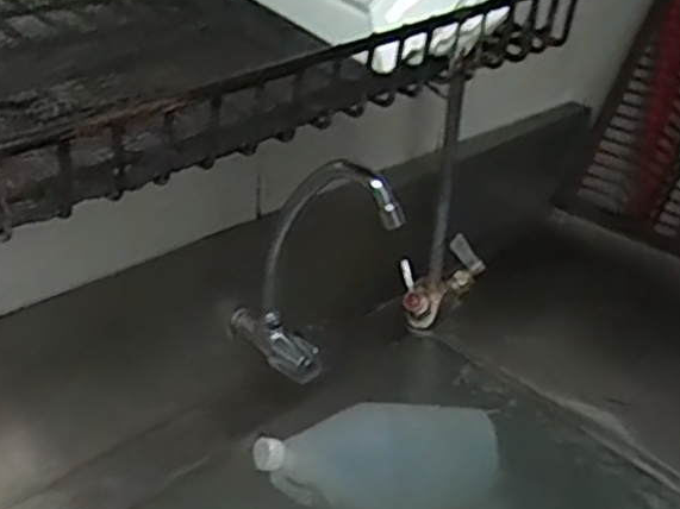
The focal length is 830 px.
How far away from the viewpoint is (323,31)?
0.536 meters

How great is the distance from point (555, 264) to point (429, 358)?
1.655ft

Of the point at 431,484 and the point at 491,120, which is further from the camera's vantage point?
the point at 491,120

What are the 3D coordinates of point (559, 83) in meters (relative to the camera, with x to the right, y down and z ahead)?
(0.316, -0.246, 1.207)

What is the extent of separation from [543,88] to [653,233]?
0.291 meters

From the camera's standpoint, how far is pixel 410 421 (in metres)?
0.888

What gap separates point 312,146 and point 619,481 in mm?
462

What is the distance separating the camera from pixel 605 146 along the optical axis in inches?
50.80

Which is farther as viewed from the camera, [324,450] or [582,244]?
[582,244]

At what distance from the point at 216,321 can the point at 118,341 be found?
103 mm

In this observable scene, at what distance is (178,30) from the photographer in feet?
1.681

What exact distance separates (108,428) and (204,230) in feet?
0.737

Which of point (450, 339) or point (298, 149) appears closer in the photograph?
point (298, 149)

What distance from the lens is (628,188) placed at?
4.306 ft

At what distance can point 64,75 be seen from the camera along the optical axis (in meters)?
0.447

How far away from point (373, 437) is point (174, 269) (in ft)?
0.902

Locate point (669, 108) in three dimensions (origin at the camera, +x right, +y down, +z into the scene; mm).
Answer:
(523, -232, 1335)

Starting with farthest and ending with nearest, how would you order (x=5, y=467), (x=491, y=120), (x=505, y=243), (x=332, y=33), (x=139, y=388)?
(x=505, y=243)
(x=491, y=120)
(x=139, y=388)
(x=5, y=467)
(x=332, y=33)

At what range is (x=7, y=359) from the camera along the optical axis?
2.574 ft

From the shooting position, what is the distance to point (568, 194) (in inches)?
51.56

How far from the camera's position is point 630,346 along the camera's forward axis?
1393 mm

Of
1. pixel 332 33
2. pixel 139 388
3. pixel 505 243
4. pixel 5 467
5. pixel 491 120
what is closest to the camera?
pixel 332 33

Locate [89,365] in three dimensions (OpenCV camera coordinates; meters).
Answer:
(-0.253, 0.113, 0.827)
